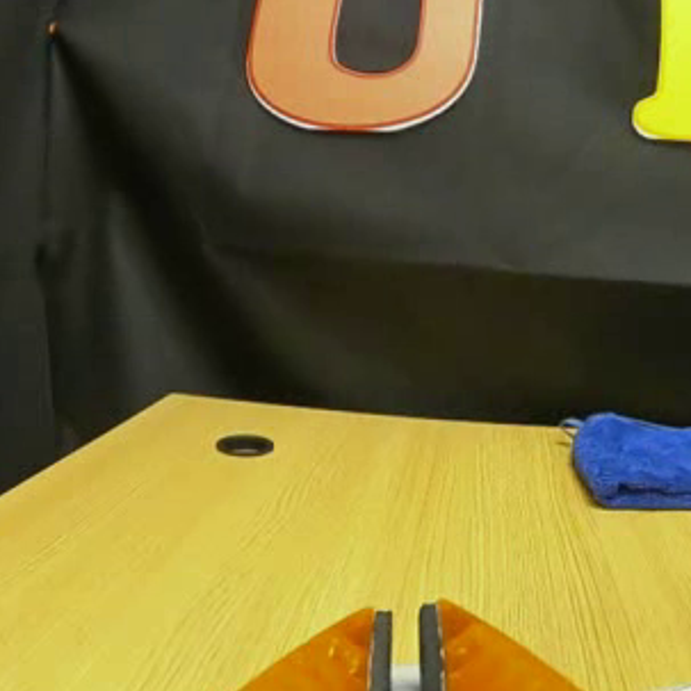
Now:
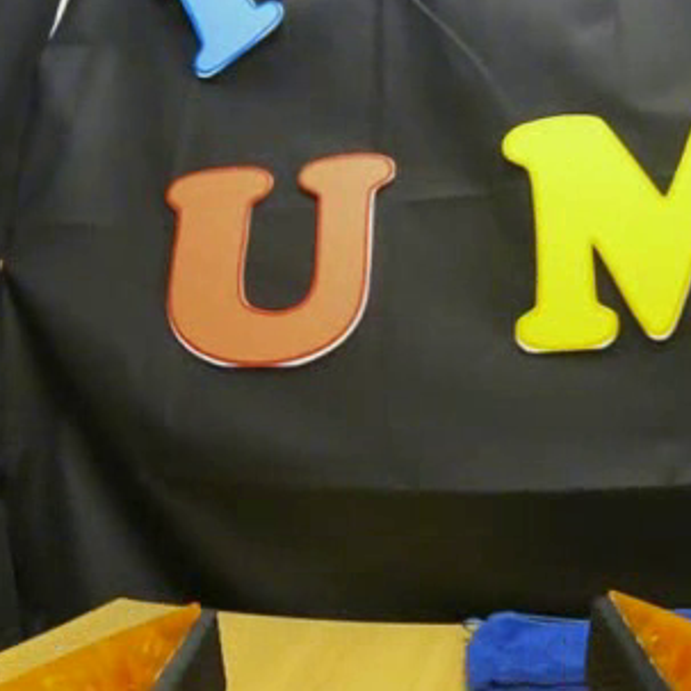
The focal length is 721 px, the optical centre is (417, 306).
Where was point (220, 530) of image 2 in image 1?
[285, 306]
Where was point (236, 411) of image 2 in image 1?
[317, 176]
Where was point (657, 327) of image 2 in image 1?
out of view
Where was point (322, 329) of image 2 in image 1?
[423, 95]
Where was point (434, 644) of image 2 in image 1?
[532, 445]
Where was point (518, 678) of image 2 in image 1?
[648, 484]
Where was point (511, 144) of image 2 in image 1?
out of view
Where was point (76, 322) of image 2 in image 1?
[138, 89]
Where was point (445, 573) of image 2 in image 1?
[538, 362]
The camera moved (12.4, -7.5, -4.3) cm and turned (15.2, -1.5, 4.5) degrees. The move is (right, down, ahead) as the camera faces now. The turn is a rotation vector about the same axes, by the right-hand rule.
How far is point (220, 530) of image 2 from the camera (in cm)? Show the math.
Same point in image 1: (285, 306)
Lens distortion: too large to triangulate
Estimated depth ≈ 79.4 cm
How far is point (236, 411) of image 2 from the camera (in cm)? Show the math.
Same point in image 1: (317, 176)
Lens distortion: too large to triangulate
Estimated depth ≈ 81.1 cm
